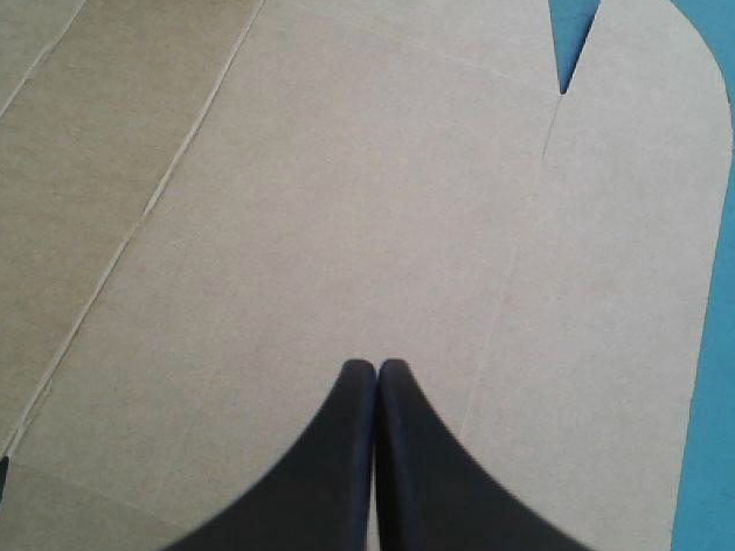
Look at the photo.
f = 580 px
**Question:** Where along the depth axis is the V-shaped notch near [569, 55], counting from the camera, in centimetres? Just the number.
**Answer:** 34.2

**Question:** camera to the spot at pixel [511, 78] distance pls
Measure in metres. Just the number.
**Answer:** 0.335

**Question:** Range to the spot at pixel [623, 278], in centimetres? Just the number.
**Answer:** 30.0

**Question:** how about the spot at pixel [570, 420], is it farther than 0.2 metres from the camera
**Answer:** Yep

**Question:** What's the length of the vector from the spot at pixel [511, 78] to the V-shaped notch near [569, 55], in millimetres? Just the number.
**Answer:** 41

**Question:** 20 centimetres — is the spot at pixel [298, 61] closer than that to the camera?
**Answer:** Nope

